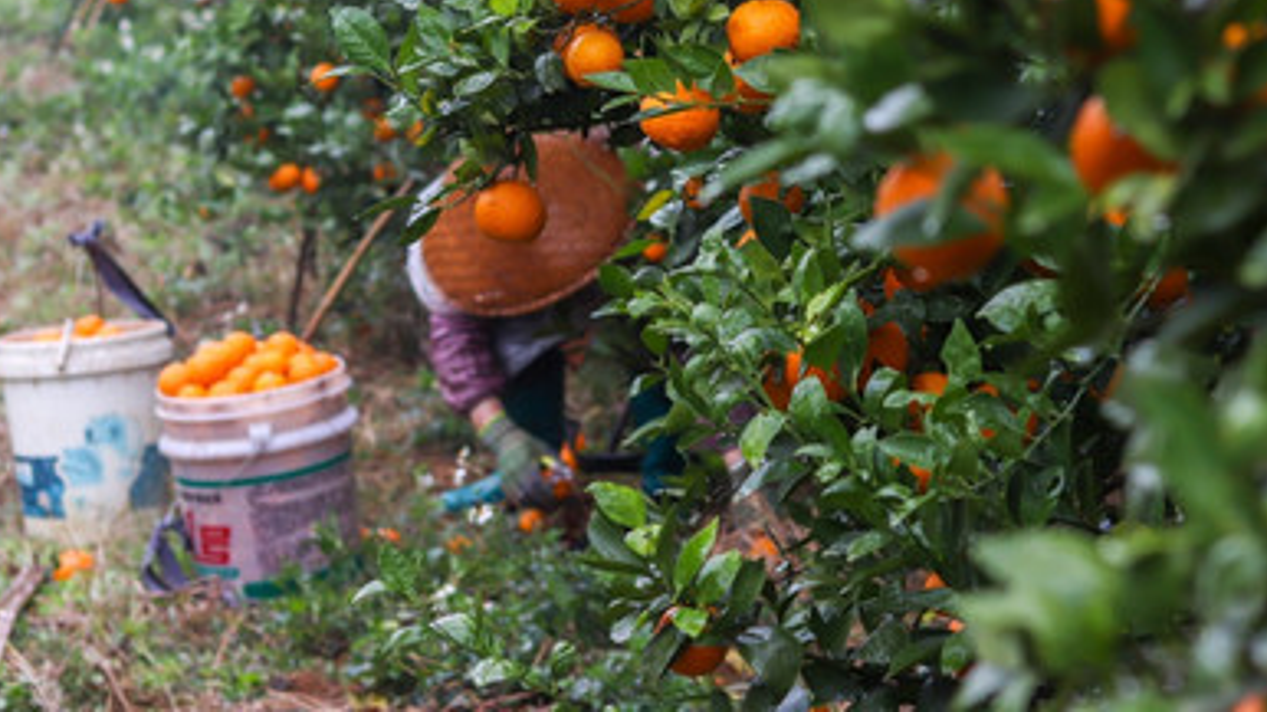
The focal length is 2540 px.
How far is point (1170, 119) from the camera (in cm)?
198.4
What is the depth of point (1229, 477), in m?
1.913
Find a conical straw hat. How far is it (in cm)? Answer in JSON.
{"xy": [553, 251], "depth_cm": 416.3}
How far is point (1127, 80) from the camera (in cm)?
197.7
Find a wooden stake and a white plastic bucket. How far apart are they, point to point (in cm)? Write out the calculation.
Wooden stake: at (352, 264), depth ≈ 439.8 cm
White plastic bucket: at (264, 477), depth ≈ 407.8 cm
Difference across the image ≈ 34.1 cm
Depth difference = 439.8 - 407.8 = 32.0 cm
Total distance = √(difference across the image² + depth difference²) = √(34.1² + 32.0²) = 46.8 cm
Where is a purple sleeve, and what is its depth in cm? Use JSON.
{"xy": [464, 359], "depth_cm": 435.0}
